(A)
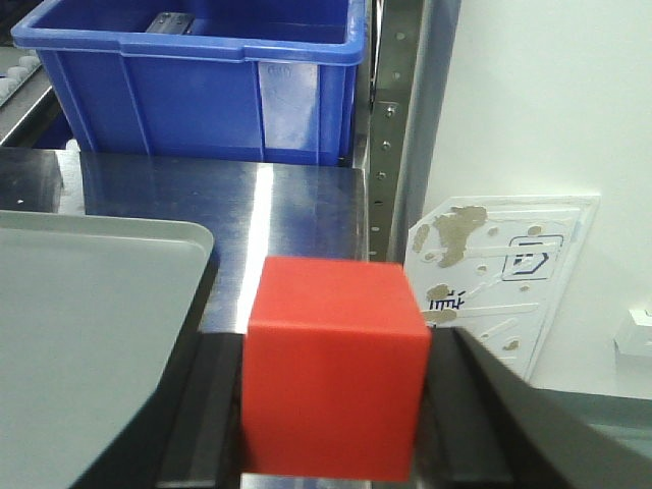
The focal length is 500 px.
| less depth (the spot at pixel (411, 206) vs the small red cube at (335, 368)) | small red cube at (335, 368) |
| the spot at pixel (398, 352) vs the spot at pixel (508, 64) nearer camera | spot at pixel (398, 352) |
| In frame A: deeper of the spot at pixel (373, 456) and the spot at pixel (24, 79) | spot at pixel (24, 79) |
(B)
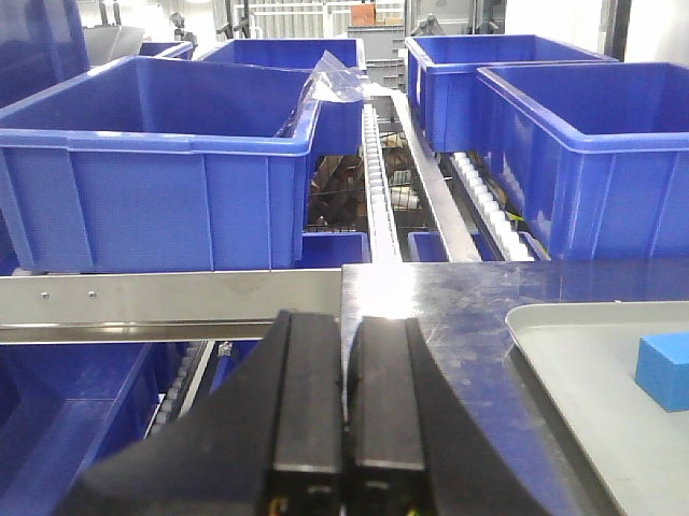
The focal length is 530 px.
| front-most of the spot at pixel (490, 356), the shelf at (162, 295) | spot at pixel (490, 356) |
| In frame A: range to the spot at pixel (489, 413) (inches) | 3.4 |
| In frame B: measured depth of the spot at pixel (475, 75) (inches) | 37.5 |
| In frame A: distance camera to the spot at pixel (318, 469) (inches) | 3.9 |
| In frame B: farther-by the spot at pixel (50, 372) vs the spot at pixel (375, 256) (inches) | 19.3 |
